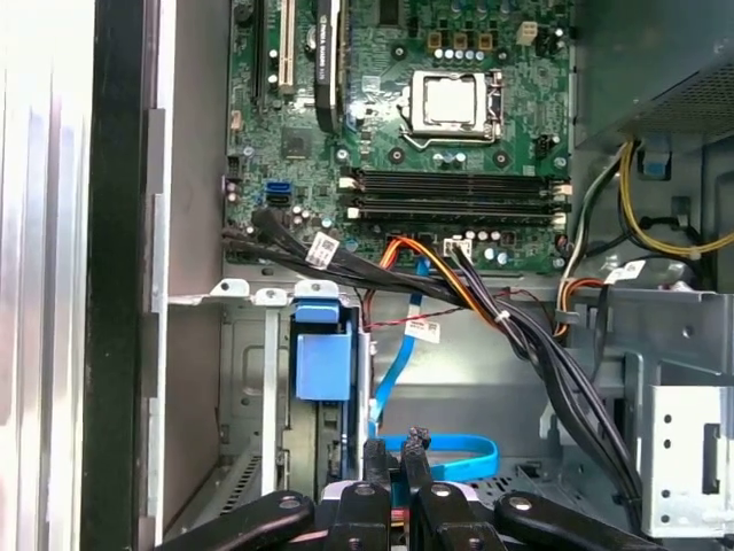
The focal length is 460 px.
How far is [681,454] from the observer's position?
0.179 metres

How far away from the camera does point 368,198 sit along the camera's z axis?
1.023ft

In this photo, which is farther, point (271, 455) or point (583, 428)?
point (583, 428)

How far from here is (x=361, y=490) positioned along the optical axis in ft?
0.374

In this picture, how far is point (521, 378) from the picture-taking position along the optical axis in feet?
1.125

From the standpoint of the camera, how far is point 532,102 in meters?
0.325

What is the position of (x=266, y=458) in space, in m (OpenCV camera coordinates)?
(-0.040, 0.071, 0.183)

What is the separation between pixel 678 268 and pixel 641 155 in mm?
99

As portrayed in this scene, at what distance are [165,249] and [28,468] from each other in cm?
28.5

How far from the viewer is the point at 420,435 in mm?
173

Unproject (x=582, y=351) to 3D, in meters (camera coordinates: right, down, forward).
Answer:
(0.136, 0.044, 0.283)

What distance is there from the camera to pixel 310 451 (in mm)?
185

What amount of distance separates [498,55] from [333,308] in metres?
0.250

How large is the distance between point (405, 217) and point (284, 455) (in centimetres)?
17.7

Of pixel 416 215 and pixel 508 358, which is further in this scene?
pixel 508 358

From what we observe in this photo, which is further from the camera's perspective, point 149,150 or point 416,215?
point 416,215

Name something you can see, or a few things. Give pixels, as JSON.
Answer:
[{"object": "blue ribbon", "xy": [468, 468]}]

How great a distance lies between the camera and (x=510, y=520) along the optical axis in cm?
10.6
